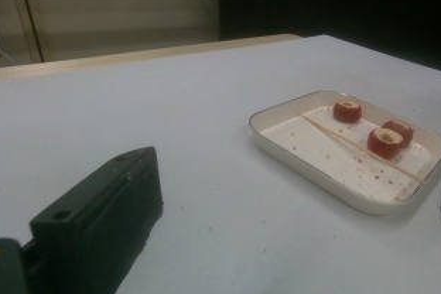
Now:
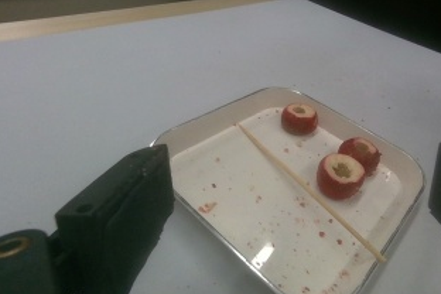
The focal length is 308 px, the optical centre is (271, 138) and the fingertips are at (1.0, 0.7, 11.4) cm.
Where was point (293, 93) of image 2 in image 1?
[340, 95]
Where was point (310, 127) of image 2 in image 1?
[356, 116]
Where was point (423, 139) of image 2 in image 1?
out of view
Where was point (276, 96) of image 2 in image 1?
[326, 98]
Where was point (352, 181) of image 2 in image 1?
[395, 143]
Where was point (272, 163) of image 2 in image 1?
[332, 137]
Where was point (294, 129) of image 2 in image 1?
[344, 117]
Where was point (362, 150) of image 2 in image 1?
[399, 127]
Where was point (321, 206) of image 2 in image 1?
[374, 160]
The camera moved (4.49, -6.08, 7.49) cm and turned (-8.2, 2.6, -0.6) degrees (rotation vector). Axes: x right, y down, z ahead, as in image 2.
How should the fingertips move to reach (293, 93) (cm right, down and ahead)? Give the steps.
Same point in image 1: (340, 95)
Lens distortion: small
Corrected for the turn = (340, 95) rotated by (8.2, -2.6, 0.6) degrees = (328, 50)
Parallax in y = 50 − 93 = -43 px
Pixels from centre = 50 − 138 = -88 px
Depth = (focal length × move down − pixels from centre × move ahead) ÷ parallax = (308 × (-6.08) − (-88) × 7.49) ÷ (-43) = (-1872.64 − (-659.12)) ÷ (-43) = -1213.52 ÷ (-43) = 28.2 cm
Right of the camera = (x − centre x) × depth ÷ focal length = (293 − 271) × 28.2 ÷ 308 = 2.0 cm
Down from the camera = (y − centre y) × depth ÷ focal length = (93 − 138) × 28.2 ÷ 308 = -4.1 cm
From the fingertips = (right, down, depth) − fingertips = (2.0, -4.1, 28.2) − (1.0, 0.7, 11.4) = (1.0, -4.8, 16.8) cm
Between the fingers? no
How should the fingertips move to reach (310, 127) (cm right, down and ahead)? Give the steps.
Same point in image 1: (356, 116)
Lens distortion: small
Corrected for the turn = (356, 116) rotated by (8.2, -2.6, 0.6) degrees = (343, 72)
Parallax in y = 72 − 127 = -55 px
Pixels from centre = 72 − 138 = -66 px
Depth = (focal length × move down − pixels from centre × move ahead) ÷ parallax = (308 × (-6.08) − (-66) × 7.49) ÷ (-55) = (-1872.64 − (-494.34)) ÷ (-55) = -1378.3 ÷ (-55) = 25.1 cm
Right of the camera = (x − centre x) × depth ÷ focal length = (310 − 271) × 25.1 ÷ 308 = 3.2 cm
Down from the camera = (y − centre y) × depth ÷ focal length = (127 − 138) × 25.1 ÷ 308 = -0.9 cm
From the fingertips = (right, down, depth) − fingertips = (3.2, -0.9, 25.1) − (1.0, 0.7, 11.4) = (2.2, -1.6, 13.7) cm
Between the fingers? no
